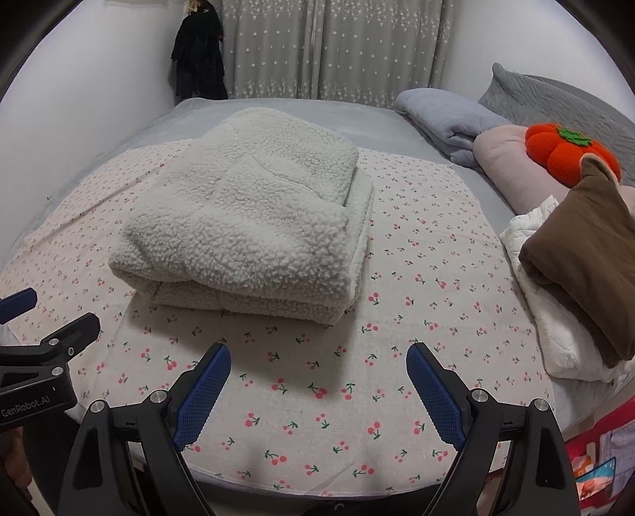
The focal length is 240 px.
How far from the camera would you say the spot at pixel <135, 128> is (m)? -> Maybe 1.194 metres.
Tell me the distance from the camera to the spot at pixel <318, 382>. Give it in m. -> Maybe 0.204 metres.
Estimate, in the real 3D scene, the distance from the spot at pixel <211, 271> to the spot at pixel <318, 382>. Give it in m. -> It's about 0.130 metres.
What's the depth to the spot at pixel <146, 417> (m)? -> Approximately 0.055 metres.
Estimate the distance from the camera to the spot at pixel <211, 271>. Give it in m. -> 0.156 metres or so.
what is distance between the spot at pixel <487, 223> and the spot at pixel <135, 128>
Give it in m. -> About 2.169 metres apart.
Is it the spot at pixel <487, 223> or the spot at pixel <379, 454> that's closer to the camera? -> The spot at pixel <379, 454>, by the look of it.
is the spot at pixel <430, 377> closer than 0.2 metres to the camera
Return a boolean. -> True
